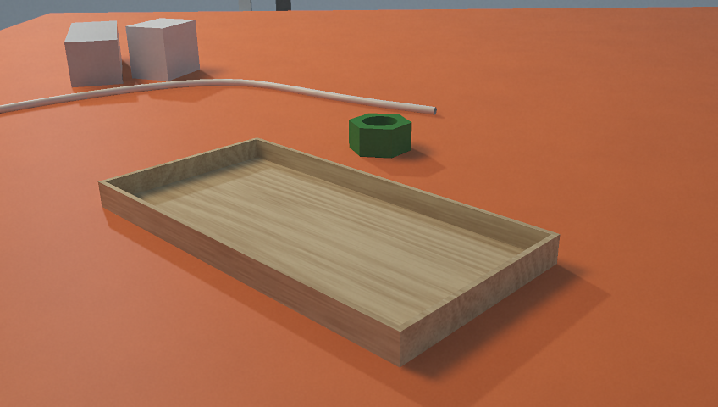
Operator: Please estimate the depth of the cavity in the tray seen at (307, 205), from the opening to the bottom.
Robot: approximately 0.4 inches
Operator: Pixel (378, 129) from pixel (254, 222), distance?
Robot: approximately 4.4 inches
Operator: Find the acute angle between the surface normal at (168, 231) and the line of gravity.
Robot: approximately 90°
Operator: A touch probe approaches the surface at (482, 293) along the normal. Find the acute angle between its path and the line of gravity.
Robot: approximately 90°
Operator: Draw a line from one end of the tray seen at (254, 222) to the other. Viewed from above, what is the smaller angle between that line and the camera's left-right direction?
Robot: approximately 44°
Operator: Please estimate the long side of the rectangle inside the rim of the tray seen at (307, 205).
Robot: approximately 7.2 inches
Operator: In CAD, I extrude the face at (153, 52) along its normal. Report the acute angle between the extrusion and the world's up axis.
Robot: approximately 90°
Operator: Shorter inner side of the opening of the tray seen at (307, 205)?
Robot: approximately 3.5 inches
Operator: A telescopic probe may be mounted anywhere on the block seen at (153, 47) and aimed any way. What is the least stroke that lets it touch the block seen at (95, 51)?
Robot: approximately 0.3 inches
